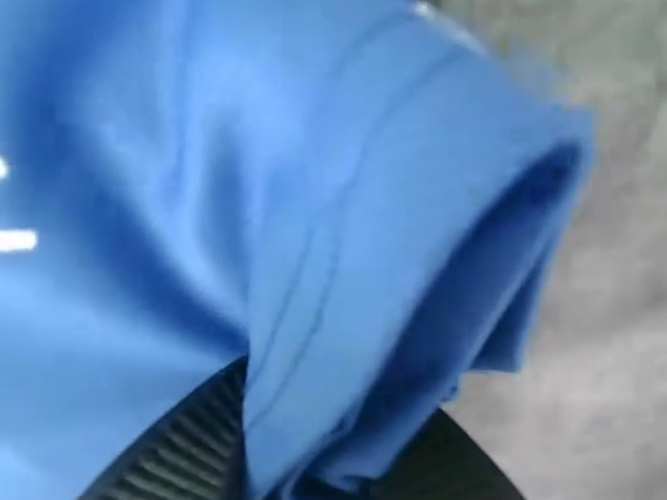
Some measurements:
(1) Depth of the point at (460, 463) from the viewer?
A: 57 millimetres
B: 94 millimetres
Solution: B
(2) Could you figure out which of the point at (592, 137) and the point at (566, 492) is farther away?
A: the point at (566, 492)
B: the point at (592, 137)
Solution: A
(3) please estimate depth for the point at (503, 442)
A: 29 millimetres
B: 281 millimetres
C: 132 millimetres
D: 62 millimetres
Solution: C
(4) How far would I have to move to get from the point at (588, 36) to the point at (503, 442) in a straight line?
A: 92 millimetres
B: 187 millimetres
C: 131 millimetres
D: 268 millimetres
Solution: A
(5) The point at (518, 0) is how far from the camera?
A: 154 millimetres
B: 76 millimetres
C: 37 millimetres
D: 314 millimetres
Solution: B
